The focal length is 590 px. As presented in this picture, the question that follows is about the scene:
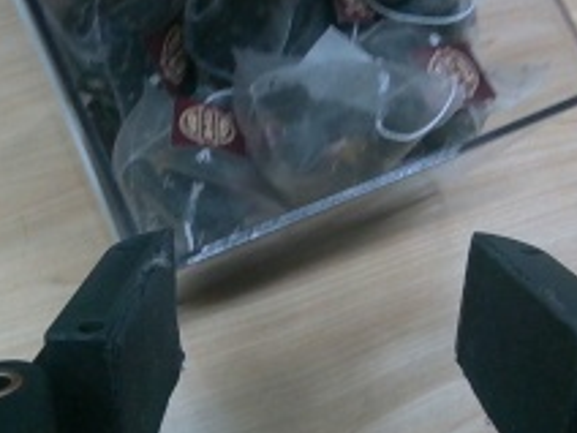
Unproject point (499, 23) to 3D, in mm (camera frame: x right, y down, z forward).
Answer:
(56, -51, 163)

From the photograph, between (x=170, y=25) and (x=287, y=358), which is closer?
(x=170, y=25)

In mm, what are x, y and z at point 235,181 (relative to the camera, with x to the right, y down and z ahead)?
(-13, -9, 148)

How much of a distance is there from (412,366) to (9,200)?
17.4 cm

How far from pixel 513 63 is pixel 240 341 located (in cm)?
11.9

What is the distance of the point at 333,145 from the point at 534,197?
11.8 centimetres

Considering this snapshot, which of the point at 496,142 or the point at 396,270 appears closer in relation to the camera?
the point at 496,142

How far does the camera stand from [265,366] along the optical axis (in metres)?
0.19

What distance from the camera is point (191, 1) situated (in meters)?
0.16

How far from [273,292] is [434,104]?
0.290 ft

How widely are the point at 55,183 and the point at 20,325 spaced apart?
6.8cm

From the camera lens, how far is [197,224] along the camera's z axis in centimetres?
14.3

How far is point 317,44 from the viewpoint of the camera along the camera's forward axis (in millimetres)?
157

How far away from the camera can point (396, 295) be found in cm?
21.0

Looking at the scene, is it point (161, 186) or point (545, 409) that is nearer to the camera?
point (545, 409)

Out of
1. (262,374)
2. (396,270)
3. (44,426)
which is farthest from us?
(396,270)

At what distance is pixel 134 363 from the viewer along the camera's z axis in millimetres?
80

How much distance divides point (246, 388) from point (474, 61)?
119 mm

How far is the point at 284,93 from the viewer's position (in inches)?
6.19

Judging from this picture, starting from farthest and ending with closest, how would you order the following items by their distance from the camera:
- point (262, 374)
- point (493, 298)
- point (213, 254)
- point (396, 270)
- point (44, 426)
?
1. point (396, 270)
2. point (262, 374)
3. point (213, 254)
4. point (493, 298)
5. point (44, 426)

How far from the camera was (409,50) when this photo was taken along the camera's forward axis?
162 millimetres

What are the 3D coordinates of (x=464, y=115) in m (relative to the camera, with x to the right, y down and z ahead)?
(0.046, -0.027, 0.161)

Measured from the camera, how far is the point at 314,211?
0.15 meters
